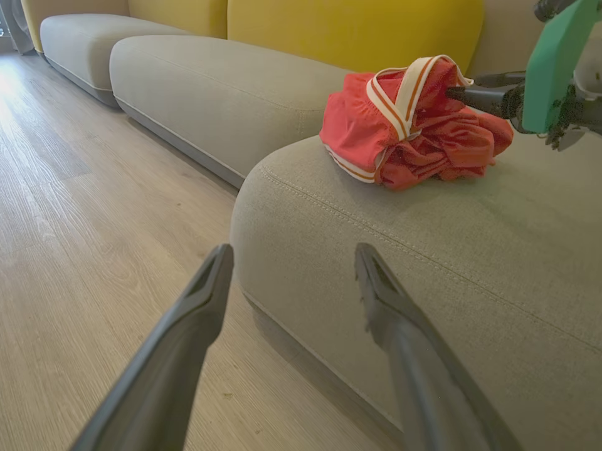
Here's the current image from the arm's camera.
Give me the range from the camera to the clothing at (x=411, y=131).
The camera sees the clothing at (x=411, y=131) at a depth of 31.2 cm.

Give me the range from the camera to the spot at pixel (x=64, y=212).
The camera sees the spot at pixel (x=64, y=212) at a depth of 82.6 cm.

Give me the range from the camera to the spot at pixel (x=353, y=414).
The camera sees the spot at pixel (x=353, y=414) at a depth of 49.9 cm.

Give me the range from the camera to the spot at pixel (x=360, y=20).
The camera sees the spot at pixel (x=360, y=20) at a depth of 102.8 cm.

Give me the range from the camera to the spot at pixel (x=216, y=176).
The camera sees the spot at pixel (x=216, y=176) at a depth of 107.2 cm.

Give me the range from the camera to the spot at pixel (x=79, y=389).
The camera sees the spot at pixel (x=79, y=389) at a depth of 48.0 cm.

